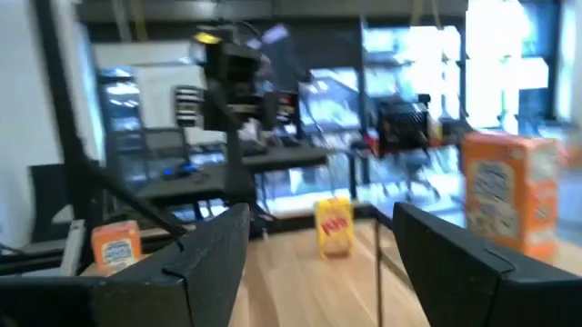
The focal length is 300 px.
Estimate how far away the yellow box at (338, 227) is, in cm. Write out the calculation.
Real span ≈ 8.0 cm
Endpoints: (316, 229), (353, 226)
Apparent span = √((353 − 316)² + (229 − 226)²) = 37 px
Depth = focal length × real span / apparent span = 300 × 8.0 / 37 = 64.9 cm
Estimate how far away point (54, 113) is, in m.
0.63
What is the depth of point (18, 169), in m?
3.05
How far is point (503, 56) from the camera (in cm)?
373.7
